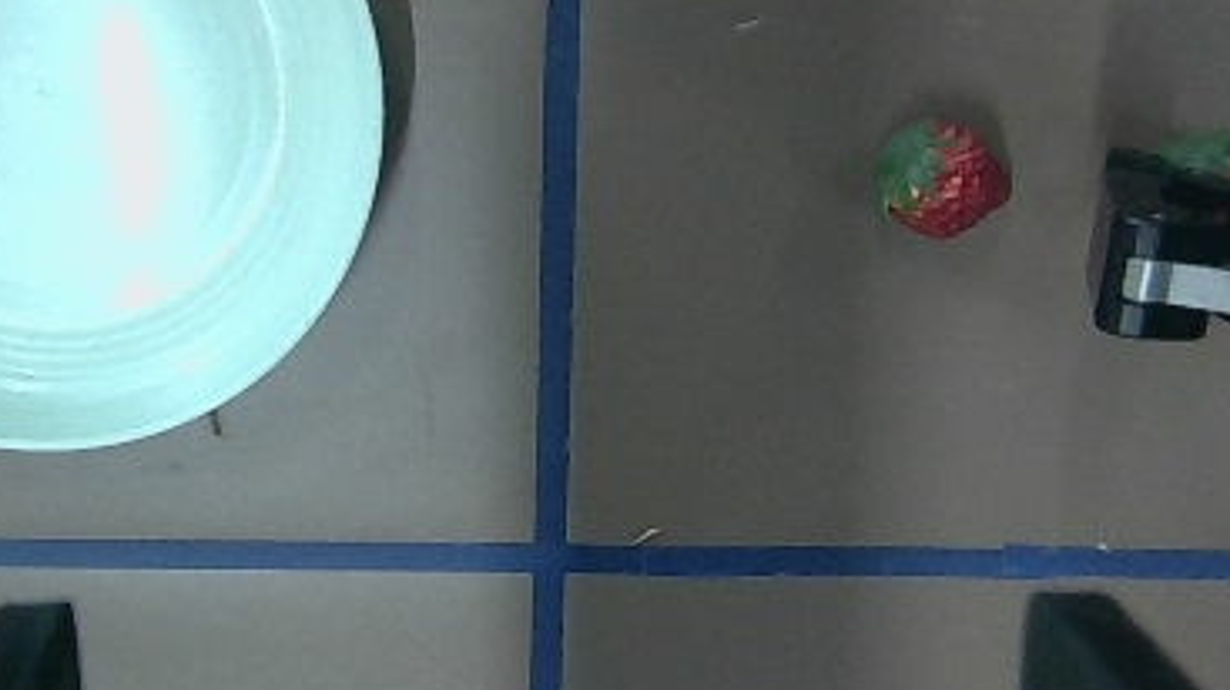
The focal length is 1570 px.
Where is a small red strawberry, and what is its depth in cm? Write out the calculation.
Location: (940, 179)
Edge pixels: (892, 217), (982, 141)
Span in the image = √((982 − 892)² + (217 − 141)²) = 118 px
Actual span ≈ 3.0 cm
Distance from the camera = focal length × actual span / span in the image = 1570 × 3.0 / 118 = 39.9 cm
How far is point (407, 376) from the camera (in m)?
0.47
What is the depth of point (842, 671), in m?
0.49
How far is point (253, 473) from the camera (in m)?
0.48
